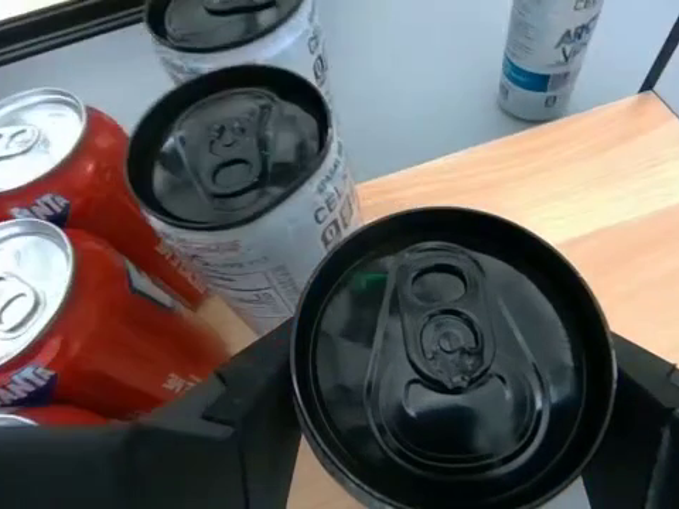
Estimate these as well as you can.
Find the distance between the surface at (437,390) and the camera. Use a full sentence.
The surface at (437,390) lies at roughly 8.0 cm from the camera.

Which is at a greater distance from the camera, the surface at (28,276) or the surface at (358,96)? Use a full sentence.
Seen from the camera, of the surface at (28,276) and the surface at (358,96) the further one is the surface at (358,96).

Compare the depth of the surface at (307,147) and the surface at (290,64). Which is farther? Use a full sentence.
Given the surface at (307,147) and the surface at (290,64), the farther one from the lens is the surface at (290,64).

